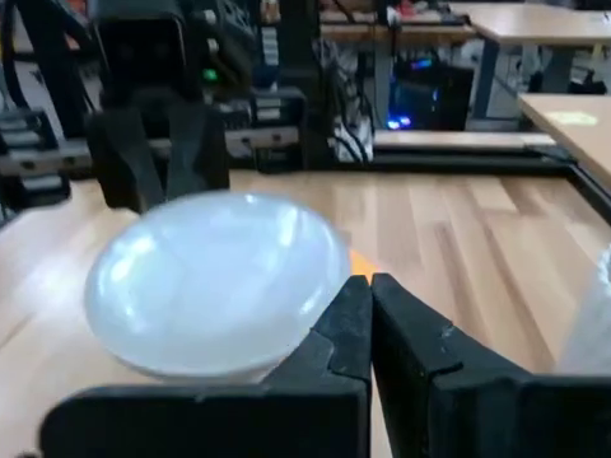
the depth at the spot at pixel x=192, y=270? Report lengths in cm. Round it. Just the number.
15
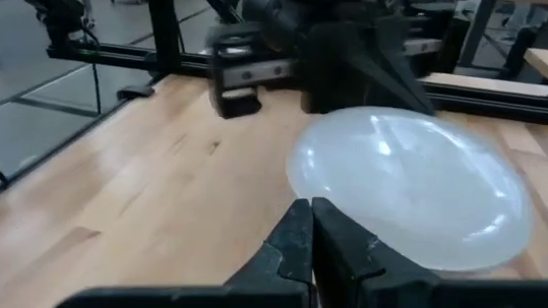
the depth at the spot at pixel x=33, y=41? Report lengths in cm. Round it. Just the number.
286
